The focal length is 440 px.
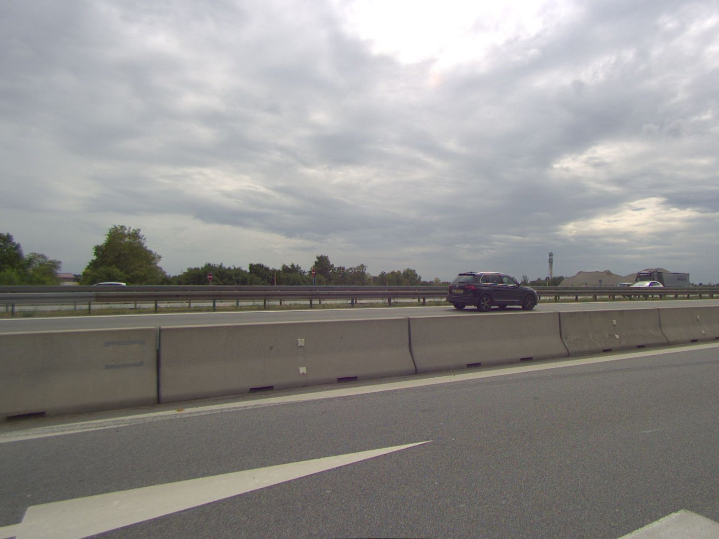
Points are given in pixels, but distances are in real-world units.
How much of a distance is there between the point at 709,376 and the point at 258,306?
582 inches

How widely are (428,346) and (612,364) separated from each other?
3124 mm

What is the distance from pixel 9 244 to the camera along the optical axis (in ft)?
259

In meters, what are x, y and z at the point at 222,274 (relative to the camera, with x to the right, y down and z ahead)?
(-16.97, 0.61, 56.13)

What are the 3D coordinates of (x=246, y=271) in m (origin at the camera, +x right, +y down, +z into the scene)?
(-15.65, 0.20, 62.90)

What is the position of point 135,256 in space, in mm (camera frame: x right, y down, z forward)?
(-32439, -1827, 66500)

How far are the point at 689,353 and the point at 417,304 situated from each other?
11.3m

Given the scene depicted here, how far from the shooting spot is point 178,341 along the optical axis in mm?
5439

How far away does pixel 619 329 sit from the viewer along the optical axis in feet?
30.6

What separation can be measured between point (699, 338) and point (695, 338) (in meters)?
0.08

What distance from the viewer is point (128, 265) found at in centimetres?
6298

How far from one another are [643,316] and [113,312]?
15.3 m

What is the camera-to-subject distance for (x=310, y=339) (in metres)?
6.13

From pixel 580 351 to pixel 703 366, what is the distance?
195cm

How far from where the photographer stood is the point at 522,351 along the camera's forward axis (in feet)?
25.5

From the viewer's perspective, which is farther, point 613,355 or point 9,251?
point 9,251

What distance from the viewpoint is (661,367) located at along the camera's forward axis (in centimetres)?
695

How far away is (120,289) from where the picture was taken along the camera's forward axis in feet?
60.7

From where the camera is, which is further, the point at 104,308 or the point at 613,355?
the point at 104,308

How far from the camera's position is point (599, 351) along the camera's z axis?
27.7 ft

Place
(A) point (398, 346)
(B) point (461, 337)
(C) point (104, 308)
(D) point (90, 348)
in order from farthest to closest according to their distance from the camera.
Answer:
(C) point (104, 308) > (B) point (461, 337) > (A) point (398, 346) > (D) point (90, 348)

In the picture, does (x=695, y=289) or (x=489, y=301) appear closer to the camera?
(x=489, y=301)

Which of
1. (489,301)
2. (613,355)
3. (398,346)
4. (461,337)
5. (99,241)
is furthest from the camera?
(99,241)
